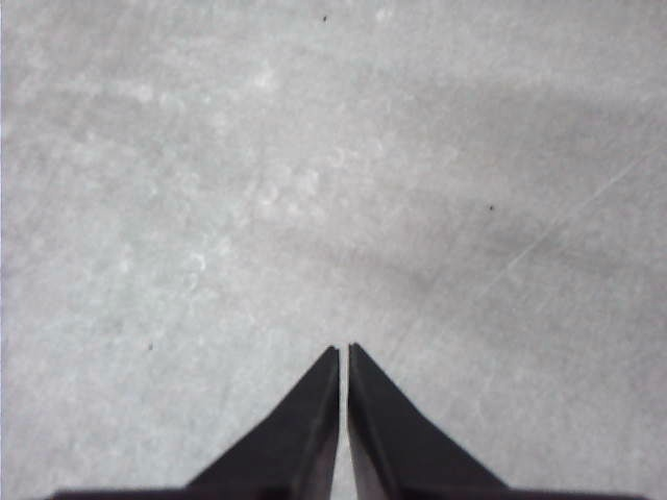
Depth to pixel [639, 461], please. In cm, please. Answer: 22.7 cm
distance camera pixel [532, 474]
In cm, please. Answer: 23.4 cm
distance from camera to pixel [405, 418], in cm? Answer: 8.7 cm
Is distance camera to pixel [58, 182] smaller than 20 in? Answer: Yes
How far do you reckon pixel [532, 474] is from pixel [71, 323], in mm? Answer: 282 mm
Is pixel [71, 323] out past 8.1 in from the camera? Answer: Yes
